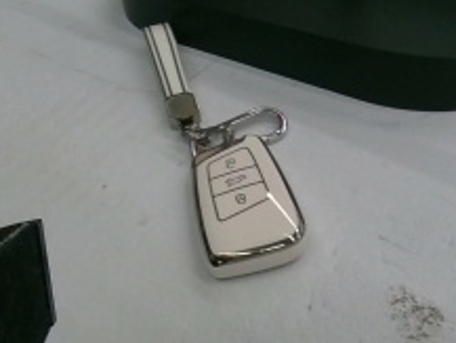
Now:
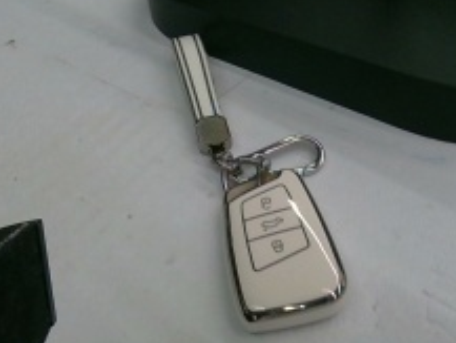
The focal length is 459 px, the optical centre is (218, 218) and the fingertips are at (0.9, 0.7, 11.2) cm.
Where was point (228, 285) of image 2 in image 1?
[196, 240]
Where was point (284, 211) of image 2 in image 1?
[248, 169]
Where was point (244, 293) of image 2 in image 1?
[210, 241]
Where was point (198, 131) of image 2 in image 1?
[168, 108]
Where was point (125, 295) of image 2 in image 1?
[99, 254]
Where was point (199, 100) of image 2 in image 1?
[169, 80]
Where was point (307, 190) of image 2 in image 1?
[270, 152]
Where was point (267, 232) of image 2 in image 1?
[231, 188]
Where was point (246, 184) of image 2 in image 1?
[213, 149]
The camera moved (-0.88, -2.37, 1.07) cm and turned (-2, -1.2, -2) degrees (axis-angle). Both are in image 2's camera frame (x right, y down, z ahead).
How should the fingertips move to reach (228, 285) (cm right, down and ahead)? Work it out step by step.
Match in image 1: (196, 240)
Lens distortion: small
Without the rotation = (196, 240) rotated by (2, 1.2, 2) degrees = (205, 223)
Disparity in y = 223 - 285 = -62 px
Pixels from centre = 223 - 218 = 5 px
Depth = (focal length * move down - pixels from centre * move ahead) / disparity = (459 * (-2.37) - 5 * 1.07) / (-62) = (-1087.83 - 5.35) / (-62) = -1093.18 / (-62) = 17.6 cm
Right of the camera = (x - centre x) * depth / focal length = (228 - 218) * 17.6 / 459 = 0.4 cm
Down from the camera = (y - centre y) * depth / focal length = (285 - 218) * 17.6 / 459 = 2.6 cm
From the fingertips = (right, down, depth) - fingertips = (0.4, 2.6, 17.6) - (0.9, 0.7, 11.2) = (-0.5, 1.9, 6.4) cm
Would the fingertips close on that exact spot? no
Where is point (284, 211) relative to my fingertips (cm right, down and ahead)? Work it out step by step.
Match in image 1: (248, 169)
Lens distortion: small
Without the rotation = (248, 169) rotated by (2, 1.2, 2) degrees = (260, 154)
Disparity in y = 154 - 211 = -57 px
Pixels from centre = 154 - 218 = -64 px
Depth = (focal length * move down - pixels from centre * move ahead) / disparity = (459 * (-2.37) - (-64) * 1.07) / (-57) = (-1087.83 - (-68.48)) / (-57) = -1019.35 / (-57) = 17.9 cm
Right of the camera = (x - centre x) * depth / focal length = (284 - 218) * 17.9 / 459 = 2.6 cm
Down from the camera = (y - centre y) * depth / focal length = (211 - 218) * 17.9 / 459 = -0.3 cm
From the fingertips = (right, down, depth) - fingertips = (2.6, -0.3, 17.9) - (0.9, 0.7, 11.2) = (1.7, -1.0, 6.7) cm
Would the fingertips close on that exact spot? no
